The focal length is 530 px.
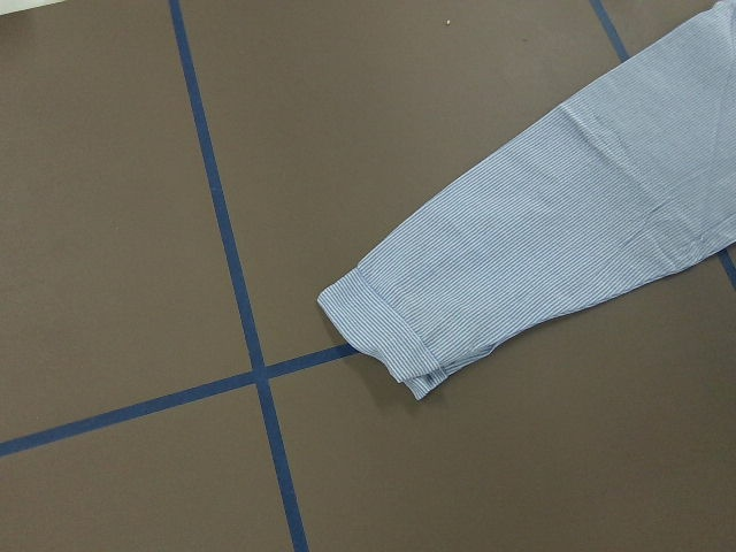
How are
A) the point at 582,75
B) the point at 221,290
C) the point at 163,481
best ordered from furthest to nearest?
the point at 582,75 → the point at 221,290 → the point at 163,481

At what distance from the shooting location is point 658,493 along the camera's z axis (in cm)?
39.5

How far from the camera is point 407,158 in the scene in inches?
18.63

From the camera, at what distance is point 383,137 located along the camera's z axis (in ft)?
1.570

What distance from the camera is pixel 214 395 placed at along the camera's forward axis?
16.12 inches

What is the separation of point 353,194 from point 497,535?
11.36 inches

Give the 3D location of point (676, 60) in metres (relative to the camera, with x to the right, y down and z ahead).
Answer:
(0.295, -0.209, 0.509)

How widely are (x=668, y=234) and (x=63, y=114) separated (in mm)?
540

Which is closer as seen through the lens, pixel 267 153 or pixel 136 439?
pixel 136 439

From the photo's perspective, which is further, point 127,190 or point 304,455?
point 127,190

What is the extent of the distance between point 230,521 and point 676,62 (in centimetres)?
56.2

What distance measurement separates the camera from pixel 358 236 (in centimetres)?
45.1

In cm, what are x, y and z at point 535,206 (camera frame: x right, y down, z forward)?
(14.3, -6.3, 46.0)

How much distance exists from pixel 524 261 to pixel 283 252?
7.89 inches

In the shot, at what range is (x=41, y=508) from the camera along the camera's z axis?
0.383 m

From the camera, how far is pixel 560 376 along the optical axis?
419 millimetres

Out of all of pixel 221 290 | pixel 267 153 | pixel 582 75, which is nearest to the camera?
pixel 221 290

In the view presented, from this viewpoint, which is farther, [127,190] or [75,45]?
[75,45]

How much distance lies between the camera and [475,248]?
444mm

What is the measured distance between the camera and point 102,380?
1.348ft

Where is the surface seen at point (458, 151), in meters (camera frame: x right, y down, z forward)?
(0.080, -0.114, 0.477)

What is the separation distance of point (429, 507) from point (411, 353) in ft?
0.367

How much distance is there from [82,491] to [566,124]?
0.495 meters
